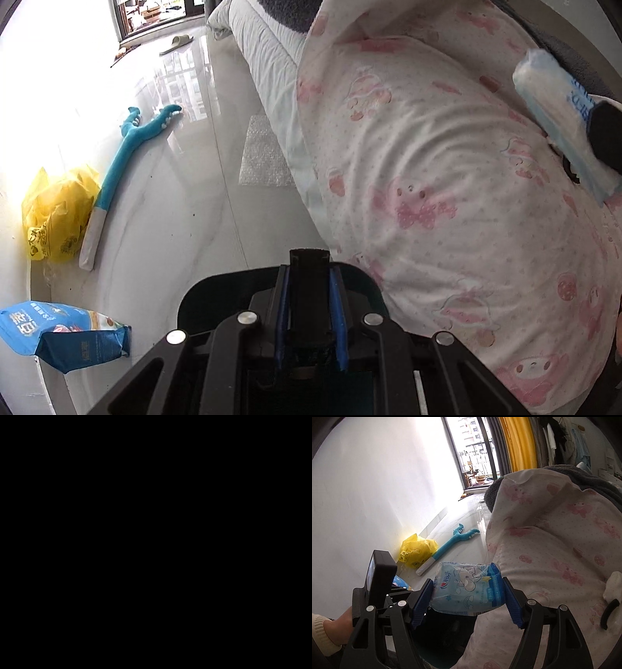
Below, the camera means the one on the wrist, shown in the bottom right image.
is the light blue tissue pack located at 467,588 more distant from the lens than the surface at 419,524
No
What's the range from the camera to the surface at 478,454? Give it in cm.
Approximately 223.7 centimetres
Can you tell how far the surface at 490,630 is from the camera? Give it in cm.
Approximately 13.8 centimetres
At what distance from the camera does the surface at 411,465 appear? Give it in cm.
Approximately 91.7 centimetres
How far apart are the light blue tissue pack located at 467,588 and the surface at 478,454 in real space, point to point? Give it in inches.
Approximately 124.5 inches
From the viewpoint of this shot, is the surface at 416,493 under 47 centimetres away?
No
